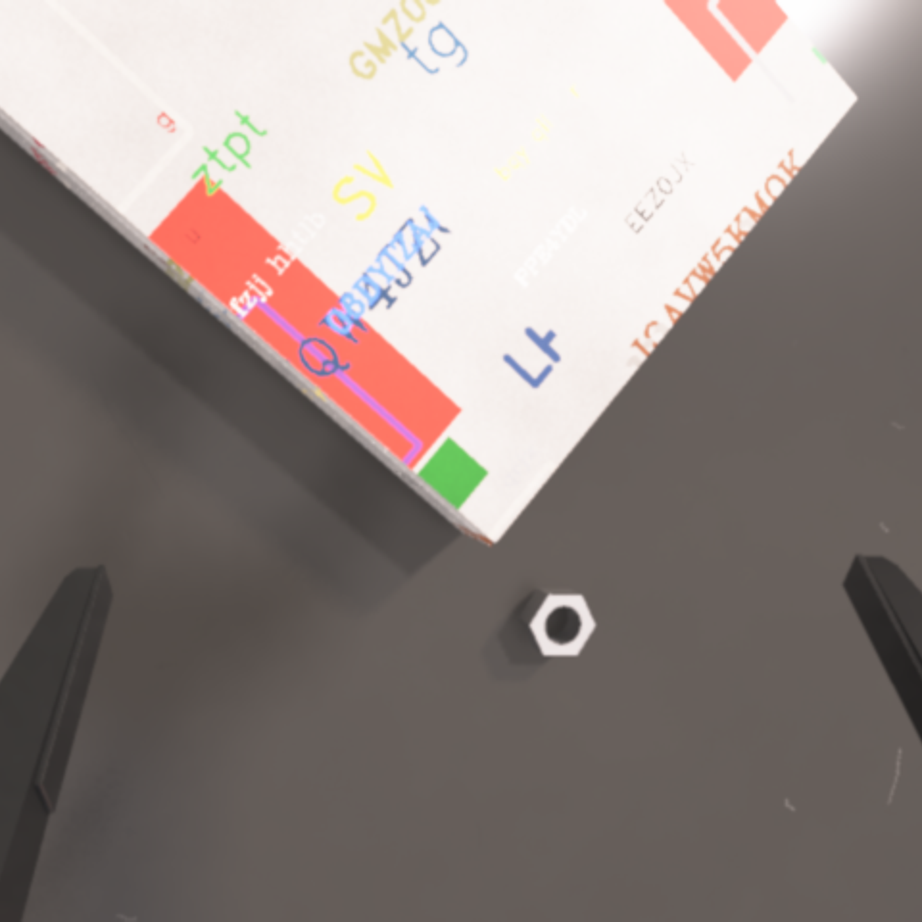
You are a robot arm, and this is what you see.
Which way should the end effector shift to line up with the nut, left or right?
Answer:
Right
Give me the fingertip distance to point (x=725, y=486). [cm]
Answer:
13.6 centimeters
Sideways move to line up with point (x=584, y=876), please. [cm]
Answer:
3.4 centimeters to the right
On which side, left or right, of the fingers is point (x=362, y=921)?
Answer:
Left
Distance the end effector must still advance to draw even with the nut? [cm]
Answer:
6.6 centimeters
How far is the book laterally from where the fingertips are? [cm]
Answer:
0.3 centimeters to the left
